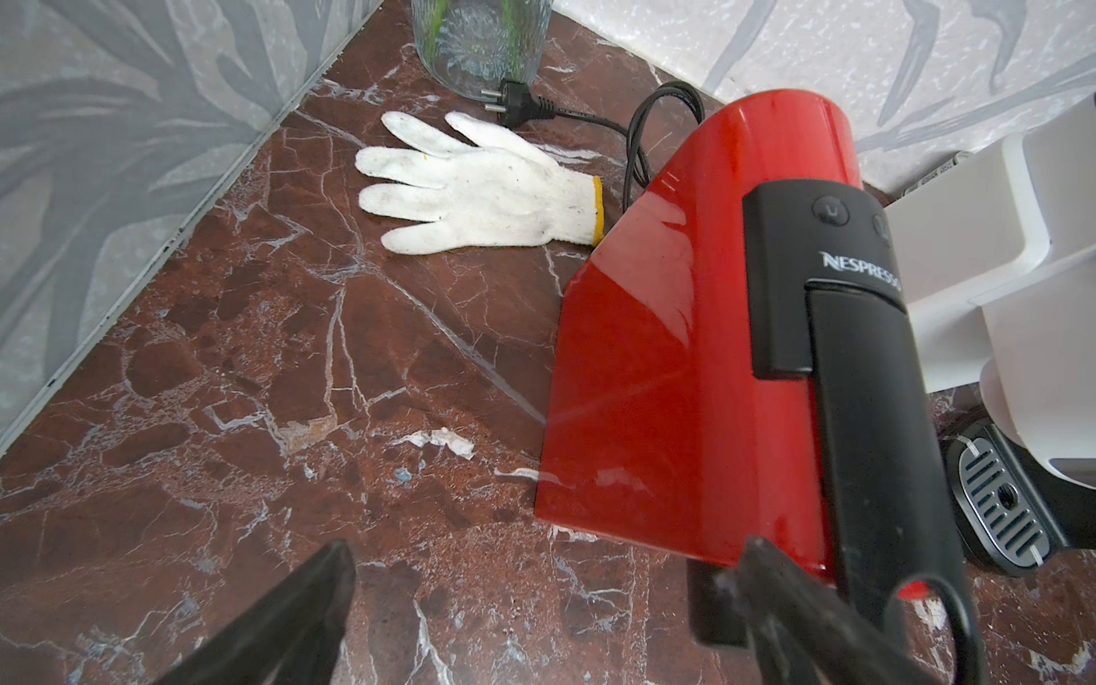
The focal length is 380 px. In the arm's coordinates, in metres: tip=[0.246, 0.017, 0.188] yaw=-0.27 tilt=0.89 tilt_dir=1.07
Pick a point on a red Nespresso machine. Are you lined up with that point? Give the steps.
Red Nespresso machine: pixel (740, 410)
Spot straight below the gripper: (473, 526)
Gap right in the image ≈ 0.065 m
Gap up in the image ≈ 0.038 m
Image right, in the arm's axes = (cos(yaw), sin(yaw)) = (cos(-0.27), sin(-0.27)) = (0.964, -0.267)
Image up, in the arm's axes = (-sin(yaw), cos(yaw)) = (0.267, 0.964)
Move = gap right × image right + gap up × image up = 0.065 × (0.964, -0.267) + 0.038 × (0.267, 0.964) = (0.073, 0.019) m
New position = tip + move = (0.246, 0.017) + (0.073, 0.019) = (0.319, 0.036) m
Length of the move = √(0.073² + 0.019²) = 0.075 m
Lined up (within 0.02 m)? 0.075 ≥ 0.02, so no
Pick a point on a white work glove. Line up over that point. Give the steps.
White work glove: pixel (492, 193)
Spot straight below the gripper: (473, 526)
Gap right in the image ≈ -0.001 m
Gap up in the image ≈ 0.247 m
Image right, in the arm's axes = (cos(yaw), sin(yaw)) = (cos(-0.27), sin(-0.27)) = (0.964, -0.267)
Image up, in the arm's axes = (-sin(yaw), cos(yaw)) = (0.267, 0.964)
Move = gap right × image right + gap up × image up = -0.001 × (0.964, -0.267) + 0.247 × (0.267, 0.964) = (0.065, 0.238) m
New position = tip + move = (0.246, 0.017) + (0.065, 0.238) = (0.311, 0.255) m
Length of the move = √(0.065² + 0.238²) = 0.247 m
Already lined up (within 0.02 m)? 0.247 ≥ 0.02, so no
